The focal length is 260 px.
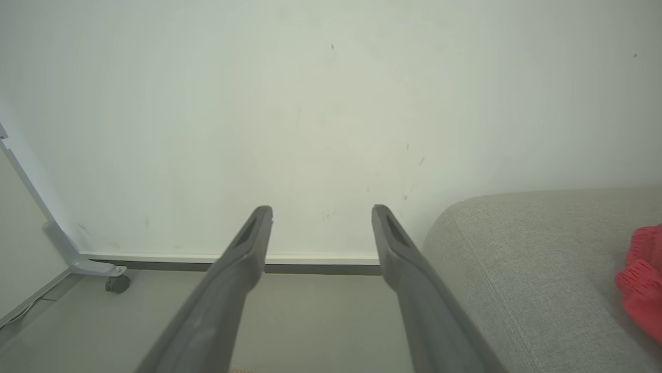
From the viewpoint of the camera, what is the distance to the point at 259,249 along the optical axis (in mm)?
92

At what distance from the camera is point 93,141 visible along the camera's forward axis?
2.093ft

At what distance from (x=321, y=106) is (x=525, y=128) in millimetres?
412

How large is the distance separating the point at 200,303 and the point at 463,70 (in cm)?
55.5

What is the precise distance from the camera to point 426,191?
1.923 ft

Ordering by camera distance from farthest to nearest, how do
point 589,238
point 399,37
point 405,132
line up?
point 405,132 → point 399,37 → point 589,238

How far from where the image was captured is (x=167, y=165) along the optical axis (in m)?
0.65

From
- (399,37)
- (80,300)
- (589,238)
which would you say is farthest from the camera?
(80,300)

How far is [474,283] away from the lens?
317 millimetres

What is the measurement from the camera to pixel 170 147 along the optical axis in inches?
24.36

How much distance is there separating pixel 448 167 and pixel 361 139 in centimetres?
20.1

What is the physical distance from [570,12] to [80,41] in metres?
0.96

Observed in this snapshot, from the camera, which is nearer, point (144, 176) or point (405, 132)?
point (405, 132)

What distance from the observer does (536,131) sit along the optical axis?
490 millimetres

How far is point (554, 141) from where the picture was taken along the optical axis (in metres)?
0.49

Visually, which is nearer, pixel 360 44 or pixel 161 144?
pixel 360 44

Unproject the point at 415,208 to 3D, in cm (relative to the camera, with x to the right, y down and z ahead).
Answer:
(20.2, 0.5, 61.2)

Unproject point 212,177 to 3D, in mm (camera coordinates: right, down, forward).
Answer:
(-308, -74, 645)

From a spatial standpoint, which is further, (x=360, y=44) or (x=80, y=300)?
(x=80, y=300)

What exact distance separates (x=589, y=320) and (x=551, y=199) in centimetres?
22.2

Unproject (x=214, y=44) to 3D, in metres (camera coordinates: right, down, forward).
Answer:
(-0.234, -0.323, 0.492)

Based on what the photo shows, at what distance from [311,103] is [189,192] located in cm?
41.6

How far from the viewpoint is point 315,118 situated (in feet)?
1.76
